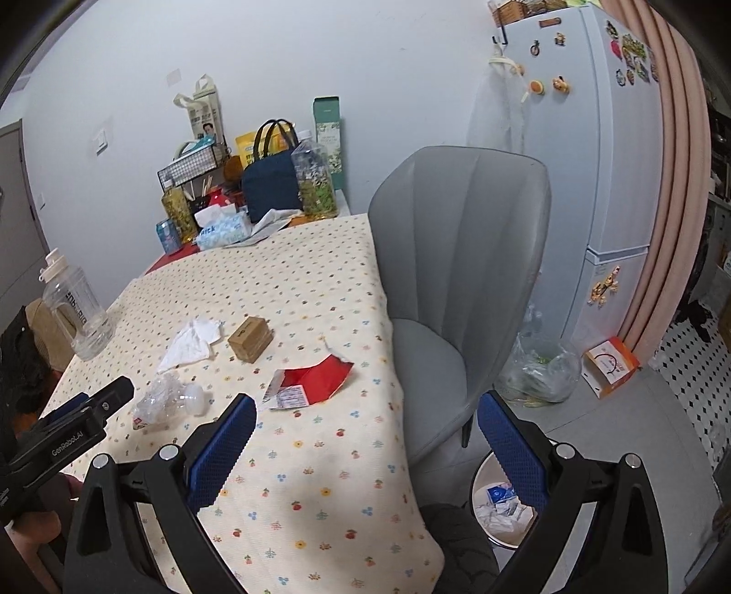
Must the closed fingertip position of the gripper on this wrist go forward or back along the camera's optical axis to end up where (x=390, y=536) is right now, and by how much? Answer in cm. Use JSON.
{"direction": "forward", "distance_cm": 1.9}

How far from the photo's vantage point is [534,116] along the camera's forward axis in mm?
698

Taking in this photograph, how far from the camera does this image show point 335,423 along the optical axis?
0.751 feet

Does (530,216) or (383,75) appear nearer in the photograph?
(530,216)

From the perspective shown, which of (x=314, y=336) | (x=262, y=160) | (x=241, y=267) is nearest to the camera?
(x=314, y=336)

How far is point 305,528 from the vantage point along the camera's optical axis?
0.155 m

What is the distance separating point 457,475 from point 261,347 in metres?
0.821

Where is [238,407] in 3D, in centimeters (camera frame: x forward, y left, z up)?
(9.4, 4.8, -3.6)

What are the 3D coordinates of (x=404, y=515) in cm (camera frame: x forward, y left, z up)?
(16.6, -2.9, -14.8)

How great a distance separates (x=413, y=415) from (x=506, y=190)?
0.479 meters

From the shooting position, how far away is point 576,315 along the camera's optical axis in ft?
2.694

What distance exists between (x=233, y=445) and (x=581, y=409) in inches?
49.06

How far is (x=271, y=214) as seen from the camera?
2.262ft

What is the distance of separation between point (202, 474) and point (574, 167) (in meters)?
1.062

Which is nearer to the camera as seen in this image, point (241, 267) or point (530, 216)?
point (530, 216)

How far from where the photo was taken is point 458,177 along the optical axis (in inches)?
22.02

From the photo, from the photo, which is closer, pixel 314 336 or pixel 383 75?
pixel 314 336

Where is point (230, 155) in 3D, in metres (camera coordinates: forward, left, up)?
(0.879, 0.528, 0.616)

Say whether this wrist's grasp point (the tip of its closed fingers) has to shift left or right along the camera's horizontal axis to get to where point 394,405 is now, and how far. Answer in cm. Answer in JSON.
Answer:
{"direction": "right", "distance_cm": 2.6}

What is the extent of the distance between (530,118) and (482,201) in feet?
2.155

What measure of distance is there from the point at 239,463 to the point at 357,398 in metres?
0.124

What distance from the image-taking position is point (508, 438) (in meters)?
0.080

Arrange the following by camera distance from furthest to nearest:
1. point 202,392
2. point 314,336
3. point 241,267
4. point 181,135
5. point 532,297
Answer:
point 532,297 → point 181,135 → point 241,267 → point 314,336 → point 202,392

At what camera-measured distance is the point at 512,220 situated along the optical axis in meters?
0.424

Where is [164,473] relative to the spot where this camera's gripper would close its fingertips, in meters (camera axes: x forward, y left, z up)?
(-0.077, 0.056, -0.007)

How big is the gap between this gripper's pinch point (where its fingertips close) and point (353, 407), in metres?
0.121

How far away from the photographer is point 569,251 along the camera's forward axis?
0.797 metres
